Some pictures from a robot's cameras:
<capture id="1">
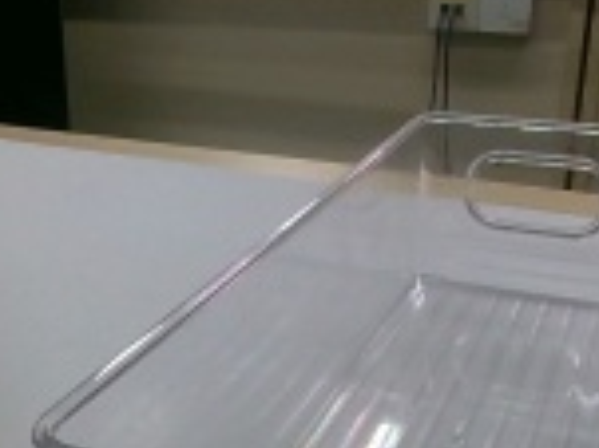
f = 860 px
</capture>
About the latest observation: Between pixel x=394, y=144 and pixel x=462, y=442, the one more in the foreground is pixel x=462, y=442.
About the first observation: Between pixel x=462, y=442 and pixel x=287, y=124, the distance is 1456 millimeters.
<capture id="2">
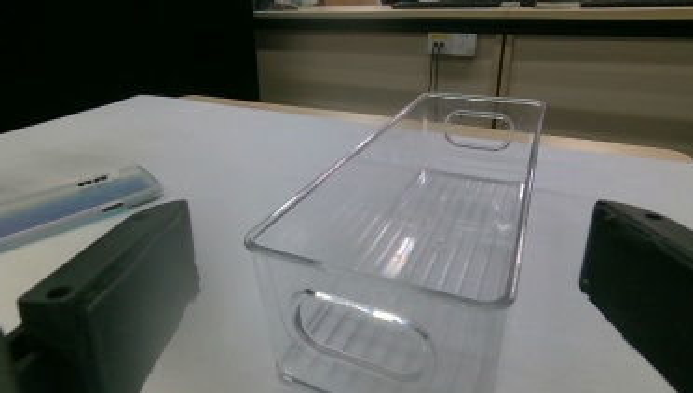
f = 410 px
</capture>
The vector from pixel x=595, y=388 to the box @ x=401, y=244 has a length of 134 millimeters.
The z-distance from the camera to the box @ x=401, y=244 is 279 millimeters.
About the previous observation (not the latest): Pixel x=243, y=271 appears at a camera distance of 212 millimeters.
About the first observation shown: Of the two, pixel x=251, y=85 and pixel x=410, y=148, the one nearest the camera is pixel x=410, y=148.
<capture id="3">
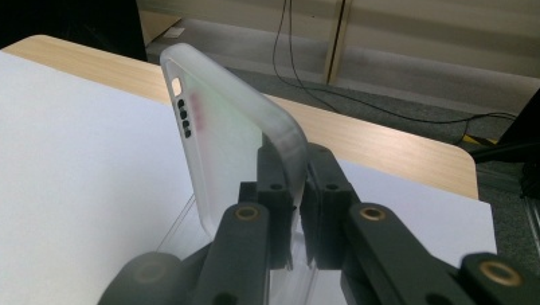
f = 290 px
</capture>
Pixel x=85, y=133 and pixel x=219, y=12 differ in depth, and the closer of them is pixel x=85, y=133.
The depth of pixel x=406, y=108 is 1518 millimeters.
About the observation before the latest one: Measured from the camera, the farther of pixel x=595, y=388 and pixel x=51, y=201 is pixel x=51, y=201.
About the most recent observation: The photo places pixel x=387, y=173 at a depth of 321 millimeters.
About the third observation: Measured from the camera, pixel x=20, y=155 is 325 millimeters away.
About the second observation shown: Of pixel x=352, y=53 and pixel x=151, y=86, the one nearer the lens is pixel x=151, y=86.
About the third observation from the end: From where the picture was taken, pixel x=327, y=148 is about 1688 millimeters away.
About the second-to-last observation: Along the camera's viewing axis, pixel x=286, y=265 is 148 millimeters out.
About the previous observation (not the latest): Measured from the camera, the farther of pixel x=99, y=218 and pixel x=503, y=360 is pixel x=99, y=218.
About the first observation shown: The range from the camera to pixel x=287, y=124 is 1701 millimeters.
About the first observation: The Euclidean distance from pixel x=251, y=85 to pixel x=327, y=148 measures 191 millimeters.
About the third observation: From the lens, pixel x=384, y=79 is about 1633 millimeters away.
